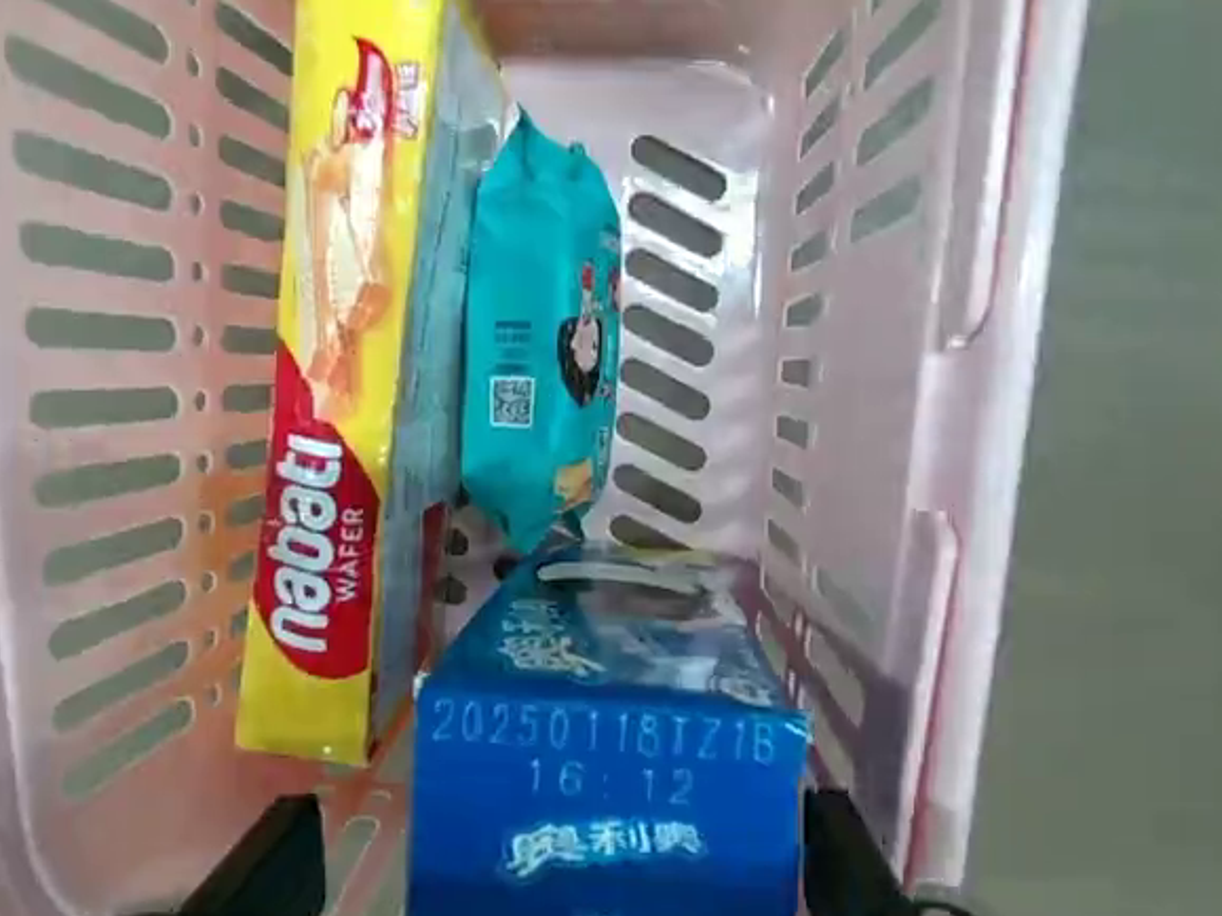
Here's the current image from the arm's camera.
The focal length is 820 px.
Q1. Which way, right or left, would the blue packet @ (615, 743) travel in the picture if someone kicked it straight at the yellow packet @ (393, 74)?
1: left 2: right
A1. 1

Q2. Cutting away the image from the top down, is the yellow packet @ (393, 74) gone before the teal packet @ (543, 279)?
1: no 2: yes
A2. 2

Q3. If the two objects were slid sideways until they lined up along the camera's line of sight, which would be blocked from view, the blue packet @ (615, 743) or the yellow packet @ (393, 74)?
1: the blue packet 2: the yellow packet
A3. 2

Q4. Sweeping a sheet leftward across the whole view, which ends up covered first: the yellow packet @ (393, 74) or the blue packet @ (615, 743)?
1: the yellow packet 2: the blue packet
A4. 2

